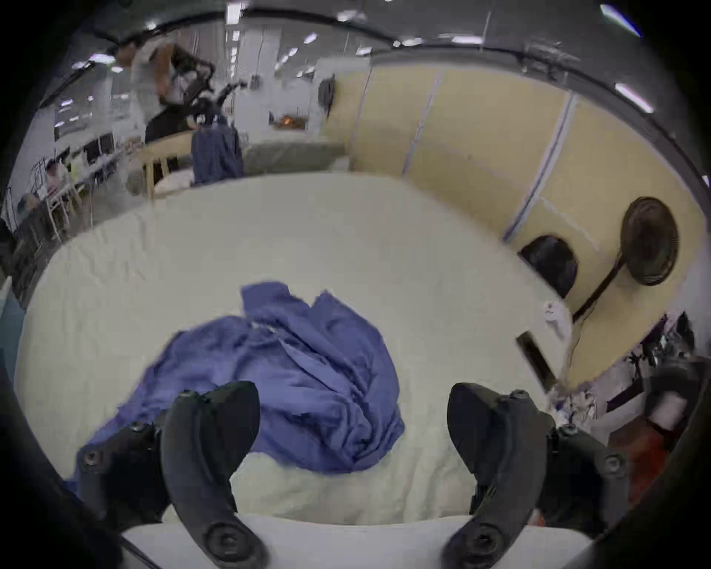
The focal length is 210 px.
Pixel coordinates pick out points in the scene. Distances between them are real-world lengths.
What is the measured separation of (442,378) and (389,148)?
1.949 metres

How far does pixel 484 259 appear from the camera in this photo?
0.651 metres

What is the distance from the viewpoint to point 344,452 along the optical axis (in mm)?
203

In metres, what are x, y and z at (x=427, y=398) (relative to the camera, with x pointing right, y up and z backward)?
(0.111, -0.175, -0.287)

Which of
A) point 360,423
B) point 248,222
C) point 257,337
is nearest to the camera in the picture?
point 360,423

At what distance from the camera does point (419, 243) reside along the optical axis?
620mm

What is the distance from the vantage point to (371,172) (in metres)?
1.924

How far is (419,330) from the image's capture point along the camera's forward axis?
380 millimetres

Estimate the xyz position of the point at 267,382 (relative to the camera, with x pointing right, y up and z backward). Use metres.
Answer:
(-0.115, -0.127, -0.242)

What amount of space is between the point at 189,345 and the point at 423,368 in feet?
1.230

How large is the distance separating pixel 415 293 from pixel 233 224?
51.7 centimetres

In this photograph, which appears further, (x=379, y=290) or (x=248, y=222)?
(x=248, y=222)

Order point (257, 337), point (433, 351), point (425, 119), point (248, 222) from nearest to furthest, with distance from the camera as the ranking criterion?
point (257, 337), point (433, 351), point (248, 222), point (425, 119)

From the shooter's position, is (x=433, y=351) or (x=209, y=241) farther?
(x=209, y=241)

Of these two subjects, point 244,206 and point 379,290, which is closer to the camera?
point 379,290

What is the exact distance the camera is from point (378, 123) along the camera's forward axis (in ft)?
5.481

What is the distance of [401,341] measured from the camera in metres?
0.356

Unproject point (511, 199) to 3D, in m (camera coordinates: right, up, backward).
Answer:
(0.884, 0.488, -0.921)

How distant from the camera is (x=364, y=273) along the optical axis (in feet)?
1.530

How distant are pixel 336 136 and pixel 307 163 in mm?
1048

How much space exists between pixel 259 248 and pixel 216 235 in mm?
146

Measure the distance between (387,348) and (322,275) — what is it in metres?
0.201

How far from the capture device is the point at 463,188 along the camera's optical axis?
1177 millimetres
